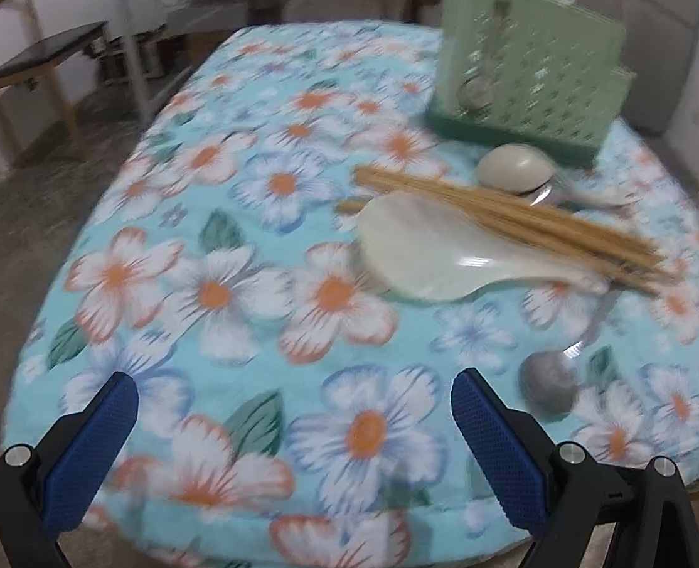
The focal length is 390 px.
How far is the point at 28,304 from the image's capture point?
0.679 metres

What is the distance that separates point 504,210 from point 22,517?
0.264 m

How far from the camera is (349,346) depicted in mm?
173

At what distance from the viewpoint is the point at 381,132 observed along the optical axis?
280 mm

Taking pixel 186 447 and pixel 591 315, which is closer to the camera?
pixel 186 447

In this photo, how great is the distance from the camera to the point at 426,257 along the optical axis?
0.209 meters

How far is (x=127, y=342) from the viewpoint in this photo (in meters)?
0.159

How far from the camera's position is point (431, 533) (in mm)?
126

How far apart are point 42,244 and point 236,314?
99.8 centimetres

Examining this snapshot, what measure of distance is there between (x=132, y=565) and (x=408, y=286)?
1.942ft

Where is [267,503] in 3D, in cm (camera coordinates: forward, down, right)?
(12.9, 8.5, -2.9)

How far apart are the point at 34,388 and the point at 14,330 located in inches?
30.79

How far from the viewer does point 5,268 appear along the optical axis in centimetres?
72.6

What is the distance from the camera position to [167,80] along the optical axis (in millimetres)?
1481

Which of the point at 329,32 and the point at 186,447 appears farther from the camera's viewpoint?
the point at 329,32

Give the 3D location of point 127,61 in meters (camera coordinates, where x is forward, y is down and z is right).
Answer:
(1.006, -0.773, -0.743)

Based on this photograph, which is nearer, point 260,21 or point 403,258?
point 403,258

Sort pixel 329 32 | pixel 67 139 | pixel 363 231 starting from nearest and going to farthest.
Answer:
pixel 363 231 → pixel 329 32 → pixel 67 139

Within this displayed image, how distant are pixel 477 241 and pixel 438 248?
2.5 cm

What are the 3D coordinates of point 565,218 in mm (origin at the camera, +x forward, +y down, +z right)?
(235, -43, 151)

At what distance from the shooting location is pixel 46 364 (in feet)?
0.476

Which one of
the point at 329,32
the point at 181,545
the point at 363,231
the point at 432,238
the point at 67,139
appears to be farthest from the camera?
the point at 67,139

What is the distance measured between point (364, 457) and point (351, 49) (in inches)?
17.39
